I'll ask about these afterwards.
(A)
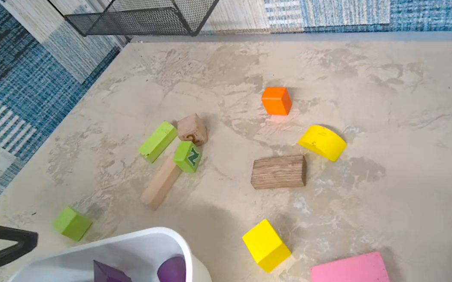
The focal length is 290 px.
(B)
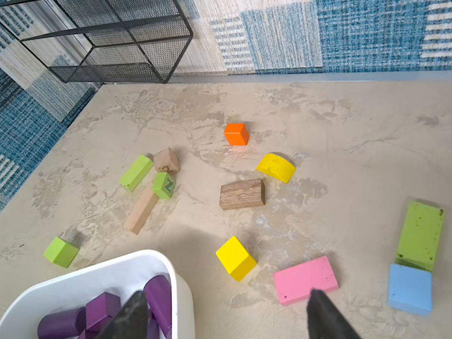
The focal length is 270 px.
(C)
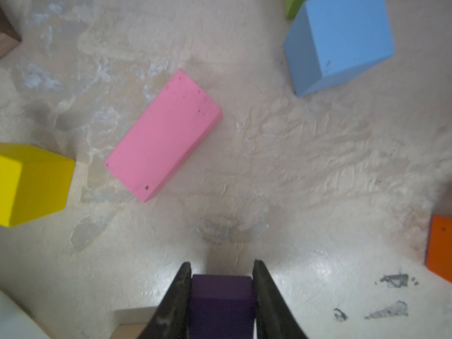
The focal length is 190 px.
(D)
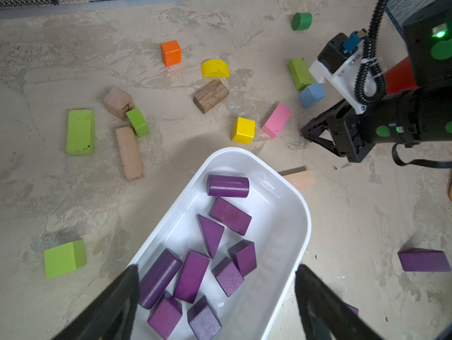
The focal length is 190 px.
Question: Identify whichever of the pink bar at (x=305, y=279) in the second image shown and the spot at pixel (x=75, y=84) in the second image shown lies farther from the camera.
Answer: spot at pixel (x=75, y=84) in the second image shown

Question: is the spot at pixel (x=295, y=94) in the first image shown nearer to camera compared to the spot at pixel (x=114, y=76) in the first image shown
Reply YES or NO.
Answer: YES

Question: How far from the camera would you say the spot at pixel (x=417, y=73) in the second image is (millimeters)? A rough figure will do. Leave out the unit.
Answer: 393

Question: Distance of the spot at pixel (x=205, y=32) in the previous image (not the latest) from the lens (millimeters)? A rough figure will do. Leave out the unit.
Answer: 108

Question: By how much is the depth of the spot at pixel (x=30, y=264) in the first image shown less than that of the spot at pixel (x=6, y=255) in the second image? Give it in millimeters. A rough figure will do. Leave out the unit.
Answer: 179

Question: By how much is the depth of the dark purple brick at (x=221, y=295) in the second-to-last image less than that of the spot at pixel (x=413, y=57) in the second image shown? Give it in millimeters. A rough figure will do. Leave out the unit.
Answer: 321

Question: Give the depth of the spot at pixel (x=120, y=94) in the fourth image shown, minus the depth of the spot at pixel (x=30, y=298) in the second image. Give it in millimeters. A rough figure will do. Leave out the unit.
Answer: -94

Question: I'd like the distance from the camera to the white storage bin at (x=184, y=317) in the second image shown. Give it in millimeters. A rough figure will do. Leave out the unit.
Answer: 288

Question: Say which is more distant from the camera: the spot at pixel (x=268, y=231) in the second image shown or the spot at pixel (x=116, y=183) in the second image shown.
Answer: spot at pixel (x=116, y=183) in the second image shown

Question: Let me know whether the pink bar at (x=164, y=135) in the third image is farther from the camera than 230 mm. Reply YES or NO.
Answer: NO

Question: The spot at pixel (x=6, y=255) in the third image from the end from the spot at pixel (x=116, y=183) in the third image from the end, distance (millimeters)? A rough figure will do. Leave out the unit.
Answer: 239

